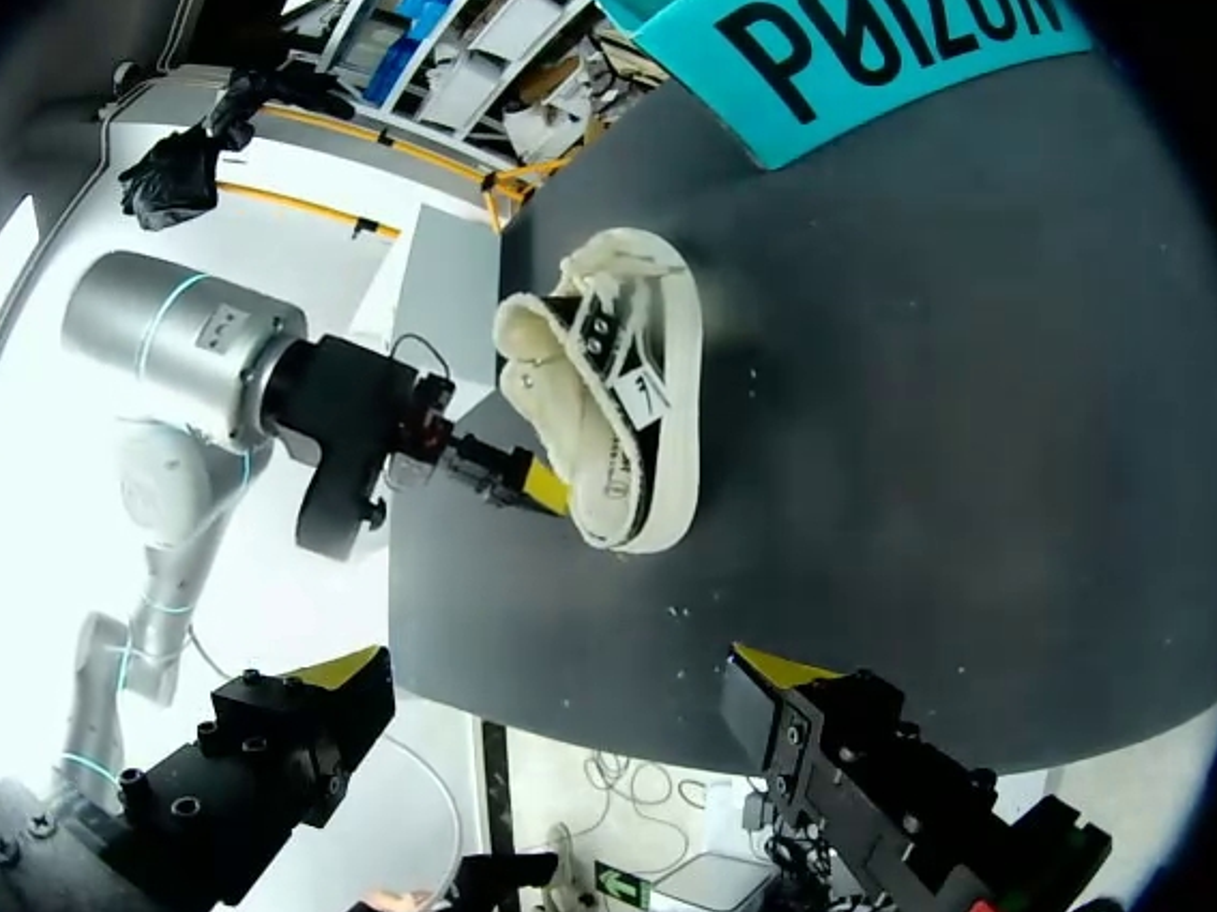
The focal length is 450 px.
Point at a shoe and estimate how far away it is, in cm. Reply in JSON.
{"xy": [604, 352], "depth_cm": 26.4}
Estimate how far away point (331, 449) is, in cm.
20.6
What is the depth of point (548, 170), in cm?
183.9
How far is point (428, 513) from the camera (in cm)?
65.5
